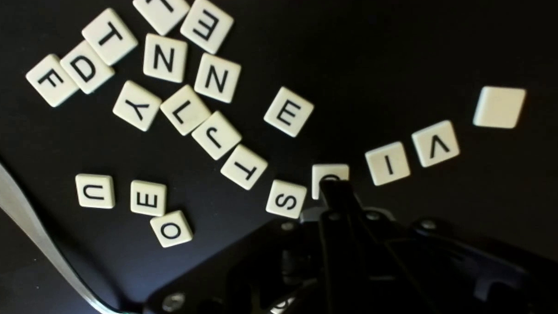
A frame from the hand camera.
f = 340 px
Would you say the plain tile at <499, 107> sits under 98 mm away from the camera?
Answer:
No
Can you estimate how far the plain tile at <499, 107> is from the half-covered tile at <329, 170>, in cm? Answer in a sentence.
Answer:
The plain tile at <499, 107> lies at a distance from the half-covered tile at <329, 170> of about 9 cm.
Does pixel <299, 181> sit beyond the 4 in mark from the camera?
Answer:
Yes
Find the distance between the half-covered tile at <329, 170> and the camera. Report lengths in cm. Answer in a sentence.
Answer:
The distance from the camera to the half-covered tile at <329, 170> is 18 cm.
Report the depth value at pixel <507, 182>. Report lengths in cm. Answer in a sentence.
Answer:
The distance between the lens and pixel <507, 182> is 18 cm.
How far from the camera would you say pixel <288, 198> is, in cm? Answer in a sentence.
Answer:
Measured from the camera, pixel <288, 198> is 18 cm away.
